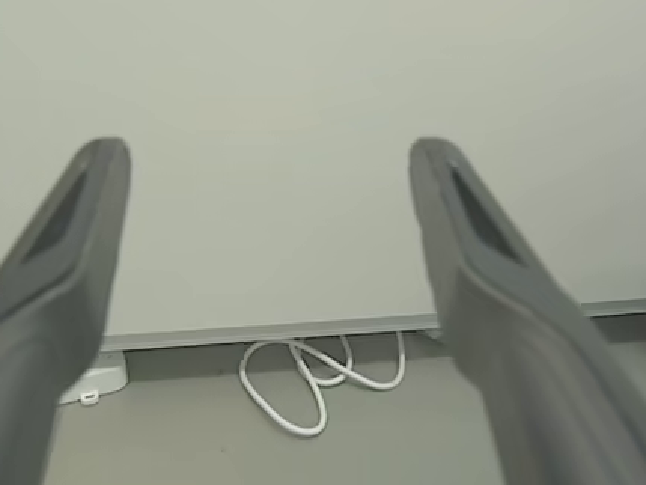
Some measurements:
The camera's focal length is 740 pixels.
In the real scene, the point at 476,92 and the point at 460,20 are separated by 8.1cm, point to point.
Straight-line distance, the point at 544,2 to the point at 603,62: 9.8cm.
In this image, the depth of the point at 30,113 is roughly 68.9cm.
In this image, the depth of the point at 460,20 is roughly 70.8cm.
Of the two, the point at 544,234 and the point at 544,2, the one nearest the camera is the point at 544,2.
